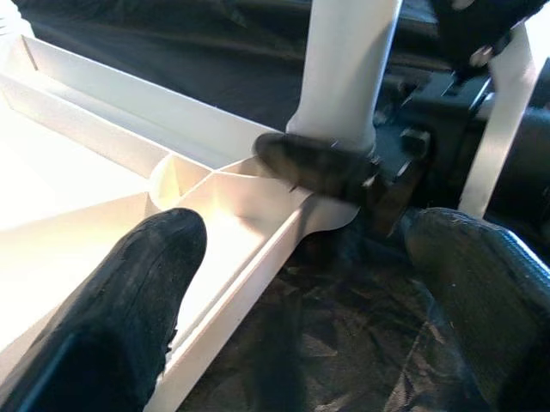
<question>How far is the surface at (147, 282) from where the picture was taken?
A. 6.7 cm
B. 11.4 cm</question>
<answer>A</answer>
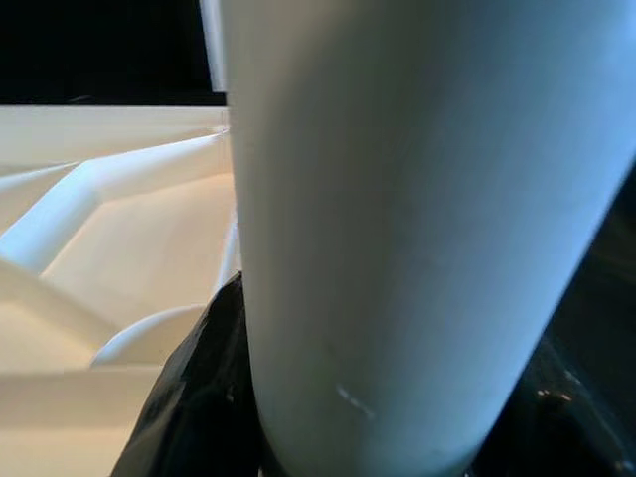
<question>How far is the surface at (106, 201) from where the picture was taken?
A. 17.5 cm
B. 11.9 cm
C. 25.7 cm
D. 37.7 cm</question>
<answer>C</answer>
